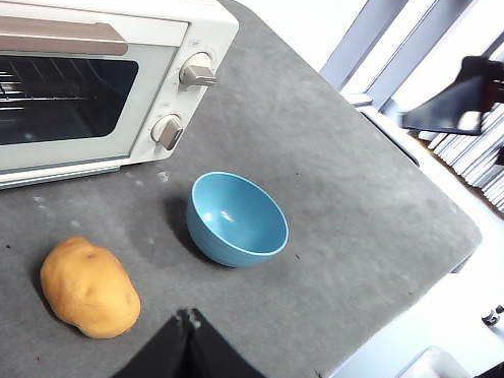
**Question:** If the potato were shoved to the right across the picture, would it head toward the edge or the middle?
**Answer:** the middle

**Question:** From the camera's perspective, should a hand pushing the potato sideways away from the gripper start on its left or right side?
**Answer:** right

